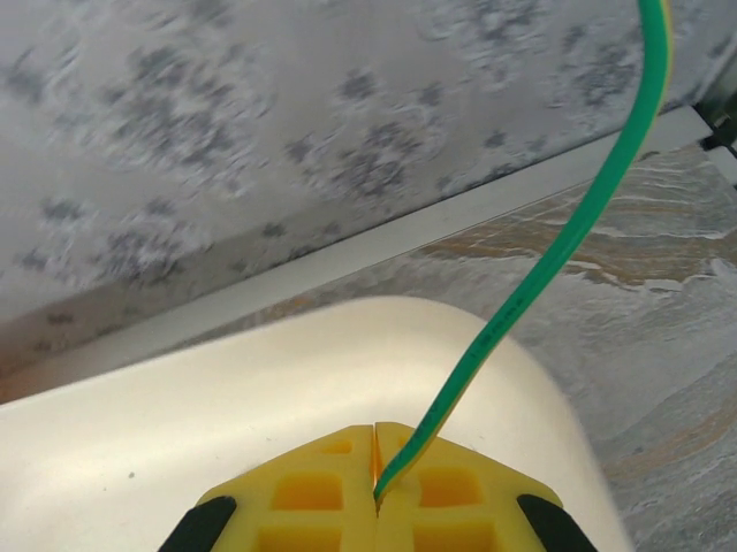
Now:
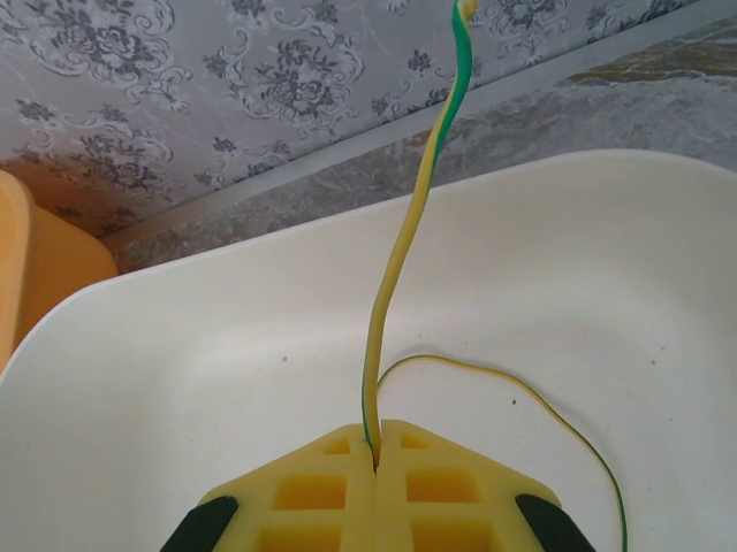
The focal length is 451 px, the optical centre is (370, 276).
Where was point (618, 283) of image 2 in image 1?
hidden
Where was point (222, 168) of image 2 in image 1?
[64, 335]
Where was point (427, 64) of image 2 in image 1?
[283, 232]
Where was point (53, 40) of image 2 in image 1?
out of view
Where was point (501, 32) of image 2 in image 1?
[354, 202]
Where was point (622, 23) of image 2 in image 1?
[468, 183]
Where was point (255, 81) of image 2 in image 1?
[87, 266]
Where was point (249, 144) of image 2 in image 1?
[92, 313]
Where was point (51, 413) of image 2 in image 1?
out of view
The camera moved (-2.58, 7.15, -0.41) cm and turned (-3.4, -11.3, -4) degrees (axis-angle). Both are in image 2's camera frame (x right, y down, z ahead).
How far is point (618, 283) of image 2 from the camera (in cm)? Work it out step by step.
In image 1: hidden, so can't triangulate
Estimated depth ≈ 17.3 cm
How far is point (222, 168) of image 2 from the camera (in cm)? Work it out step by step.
In image 1: (64, 335)
Lens distortion: small
Corrected for the turn = (64, 335) rotated by (3.4, 11.3, 4) degrees = (179, 287)
Disparity in y = 287 - 168 = 119 px
Pixels from centre = 287 - 276 = 11 px
Depth = (focal length × move down - pixels from centre × move ahead) / disparity = (451 × 7.15 - 11 × (-0.41)) / 119 = (3224.65 - (-4.51)) / 119 = 3229.16 / 119 = 27.1 cm
